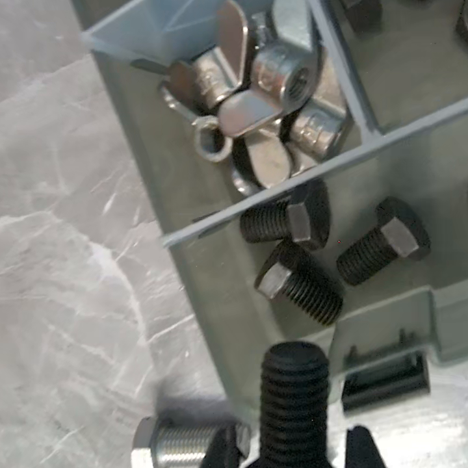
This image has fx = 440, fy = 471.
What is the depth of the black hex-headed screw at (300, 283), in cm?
17.8
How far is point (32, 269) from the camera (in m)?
0.224
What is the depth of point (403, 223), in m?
0.152
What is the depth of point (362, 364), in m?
0.135
